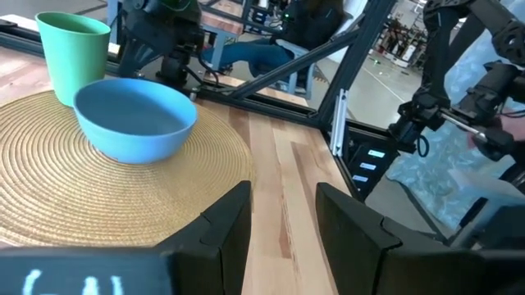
What is the distance that the fingertips are from the green cup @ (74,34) in centimeters?
=> Looks like 38.7 centimeters.
Sideways adjustment for the blue bowl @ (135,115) in centimeters?
=> It's 20.9 centimeters left.
Forward gap along the tool axis between gripper tips and the blue bowl in centimeters?
=> Looks like 30.4 centimeters.
